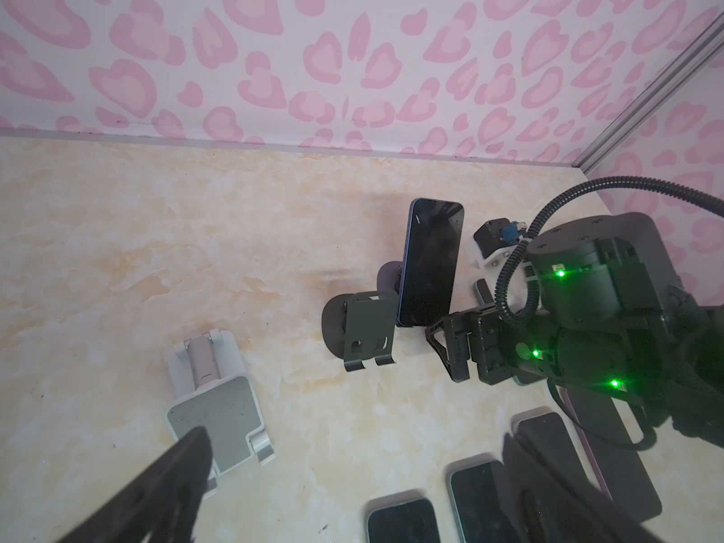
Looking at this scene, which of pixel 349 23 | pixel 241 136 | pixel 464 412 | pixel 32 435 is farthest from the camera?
pixel 241 136

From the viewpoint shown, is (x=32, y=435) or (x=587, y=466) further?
(x=587, y=466)

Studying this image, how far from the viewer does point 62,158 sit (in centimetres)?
39.0

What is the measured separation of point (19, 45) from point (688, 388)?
2.215 feet

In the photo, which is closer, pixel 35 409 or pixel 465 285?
pixel 35 409

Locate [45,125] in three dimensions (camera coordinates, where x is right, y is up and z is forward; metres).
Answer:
(-0.445, 0.193, 0.419)

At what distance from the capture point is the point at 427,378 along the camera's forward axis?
37.7 cm

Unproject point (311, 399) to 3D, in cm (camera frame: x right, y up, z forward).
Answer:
(-5.6, -13.1, 33.1)

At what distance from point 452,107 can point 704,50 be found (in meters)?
0.434

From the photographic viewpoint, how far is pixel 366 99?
49.4cm

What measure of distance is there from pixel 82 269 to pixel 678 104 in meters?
0.992

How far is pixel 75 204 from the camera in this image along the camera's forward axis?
0.366 m

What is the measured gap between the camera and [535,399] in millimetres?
401

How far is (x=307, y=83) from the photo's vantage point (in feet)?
1.489

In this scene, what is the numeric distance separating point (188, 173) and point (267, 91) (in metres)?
0.161

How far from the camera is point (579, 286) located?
8.03 inches

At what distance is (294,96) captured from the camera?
46.4cm

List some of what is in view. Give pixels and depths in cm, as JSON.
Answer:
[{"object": "phone", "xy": [430, 260], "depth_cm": 37.1}]
